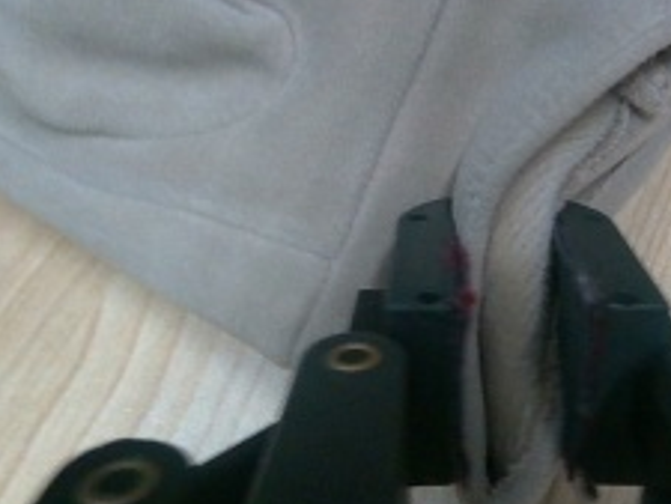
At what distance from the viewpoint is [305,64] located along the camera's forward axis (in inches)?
5.12

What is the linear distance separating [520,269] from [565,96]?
0.03 metres

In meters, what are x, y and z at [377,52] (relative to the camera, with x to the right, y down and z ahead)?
(0.008, -0.038, 0.123)

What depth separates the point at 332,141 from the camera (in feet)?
0.40

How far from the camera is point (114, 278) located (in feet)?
0.44

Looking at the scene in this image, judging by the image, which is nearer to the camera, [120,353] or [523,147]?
[523,147]

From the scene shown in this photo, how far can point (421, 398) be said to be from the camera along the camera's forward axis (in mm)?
78

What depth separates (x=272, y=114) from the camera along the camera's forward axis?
12.9cm

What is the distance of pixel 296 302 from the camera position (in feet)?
0.35

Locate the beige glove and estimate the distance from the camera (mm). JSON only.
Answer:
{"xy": [195, 73], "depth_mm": 140}

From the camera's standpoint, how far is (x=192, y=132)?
0.14 meters

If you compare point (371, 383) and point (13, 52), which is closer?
point (371, 383)

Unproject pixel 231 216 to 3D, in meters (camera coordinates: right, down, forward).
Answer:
(-0.019, -0.007, 0.123)

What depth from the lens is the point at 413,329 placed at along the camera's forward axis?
0.08 m

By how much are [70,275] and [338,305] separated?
0.07 metres

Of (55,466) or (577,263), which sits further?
(55,466)

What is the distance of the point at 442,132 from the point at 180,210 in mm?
52

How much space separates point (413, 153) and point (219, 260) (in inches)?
1.53
